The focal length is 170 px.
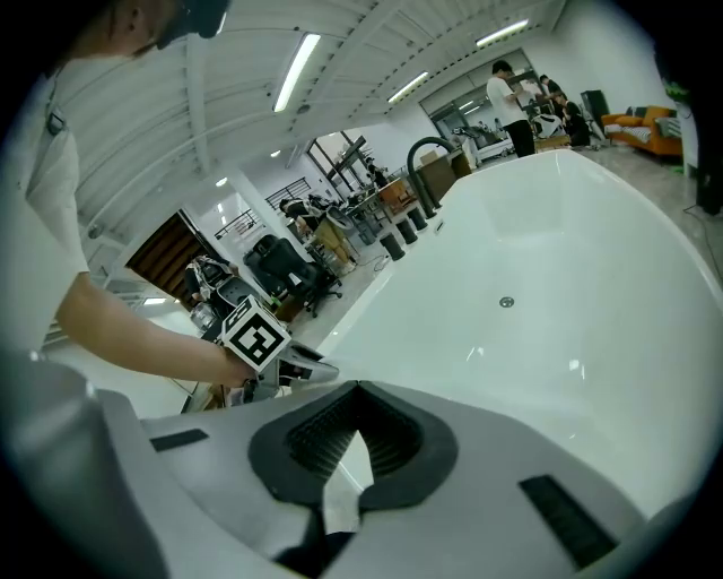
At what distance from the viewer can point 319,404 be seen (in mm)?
75

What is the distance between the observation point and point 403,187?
12.374ft

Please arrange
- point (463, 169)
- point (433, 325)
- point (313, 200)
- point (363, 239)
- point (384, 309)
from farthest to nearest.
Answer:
1. point (363, 239)
2. point (313, 200)
3. point (463, 169)
4. point (433, 325)
5. point (384, 309)

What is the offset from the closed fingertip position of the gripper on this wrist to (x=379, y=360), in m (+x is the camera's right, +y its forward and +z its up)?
(0.049, 0.310, -0.104)

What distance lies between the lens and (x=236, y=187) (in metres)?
1.947

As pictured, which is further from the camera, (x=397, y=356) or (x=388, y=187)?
(x=388, y=187)

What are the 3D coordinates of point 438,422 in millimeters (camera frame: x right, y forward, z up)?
(32, 58, -51)

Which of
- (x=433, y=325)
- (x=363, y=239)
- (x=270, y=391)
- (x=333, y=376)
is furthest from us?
(x=363, y=239)

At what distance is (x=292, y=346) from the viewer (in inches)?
11.22

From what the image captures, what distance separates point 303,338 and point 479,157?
223.83 inches

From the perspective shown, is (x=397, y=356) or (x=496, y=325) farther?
(x=496, y=325)

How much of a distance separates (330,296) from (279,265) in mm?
819

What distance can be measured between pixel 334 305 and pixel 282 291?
1.260 metres

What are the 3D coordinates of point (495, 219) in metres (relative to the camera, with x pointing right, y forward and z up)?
(0.829, 0.857, 0.486)

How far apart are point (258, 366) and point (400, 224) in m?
0.544

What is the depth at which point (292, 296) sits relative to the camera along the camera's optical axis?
2678mm

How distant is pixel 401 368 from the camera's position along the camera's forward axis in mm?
451

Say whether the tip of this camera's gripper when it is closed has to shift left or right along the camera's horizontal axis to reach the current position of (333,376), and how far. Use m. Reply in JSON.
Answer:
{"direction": "left", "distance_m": 0.043}

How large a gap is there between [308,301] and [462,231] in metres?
2.200

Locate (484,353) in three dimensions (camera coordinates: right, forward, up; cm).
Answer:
(45.1, 54.1, -20.5)

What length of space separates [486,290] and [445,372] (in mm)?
444

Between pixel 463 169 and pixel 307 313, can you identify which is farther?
pixel 307 313

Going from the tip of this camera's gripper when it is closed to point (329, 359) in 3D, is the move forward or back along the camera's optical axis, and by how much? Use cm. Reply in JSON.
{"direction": "forward", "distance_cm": 23.1}

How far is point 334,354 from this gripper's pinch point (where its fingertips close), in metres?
0.273

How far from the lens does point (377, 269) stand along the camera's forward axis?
2.069 metres

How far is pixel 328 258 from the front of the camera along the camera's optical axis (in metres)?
2.671

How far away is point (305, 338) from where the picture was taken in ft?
6.000
